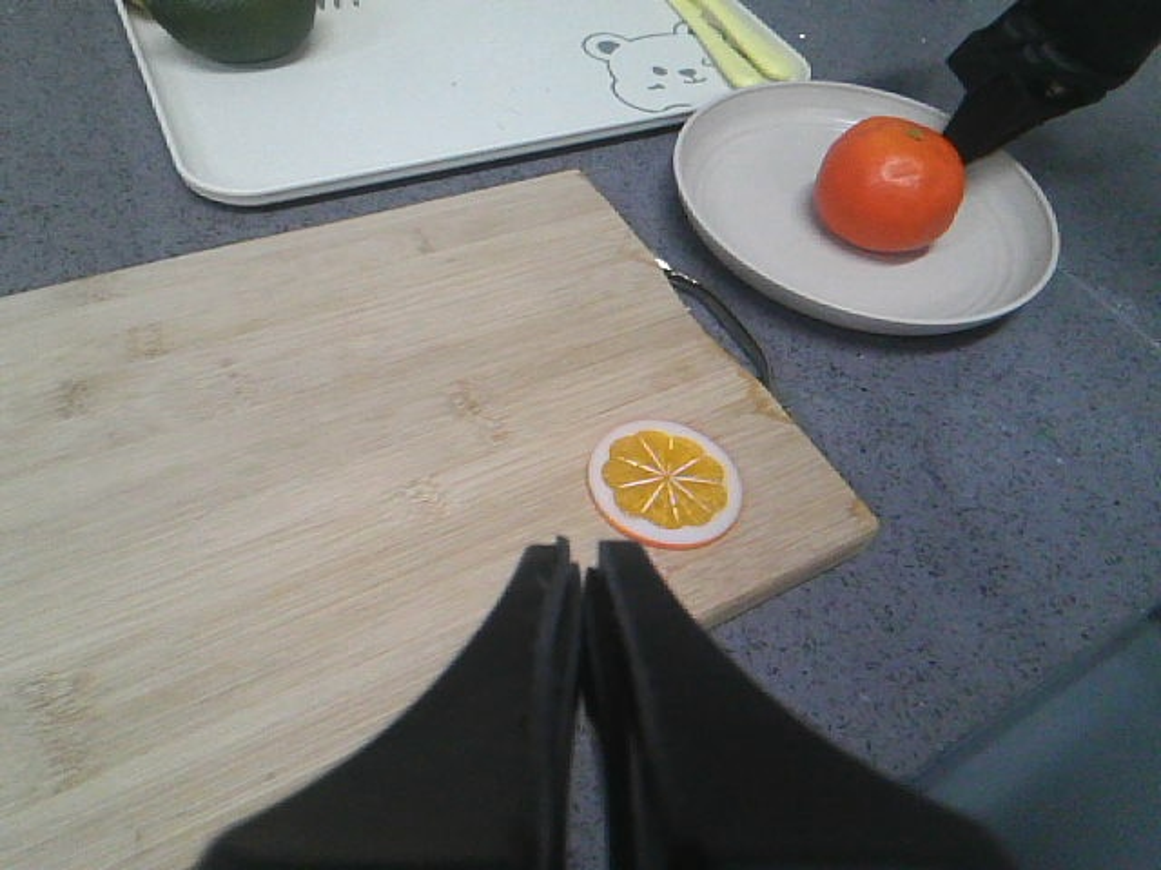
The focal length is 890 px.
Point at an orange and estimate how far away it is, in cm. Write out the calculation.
Pixel: (889, 185)
Edges: (823, 158), (954, 211)
Apparent size = √((954 − 823)² + (211 − 158)²) = 141 px
Actual size ≈ 6.8 cm
Distance from the camera = focal length × actual size ÷ apparent size = 890 × 6.8 ÷ 141 = 42.9 cm
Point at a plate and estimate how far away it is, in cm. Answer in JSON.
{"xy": [751, 149], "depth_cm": 50.7}
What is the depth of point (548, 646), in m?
0.09
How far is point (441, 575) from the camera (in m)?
0.30
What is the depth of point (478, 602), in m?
0.29
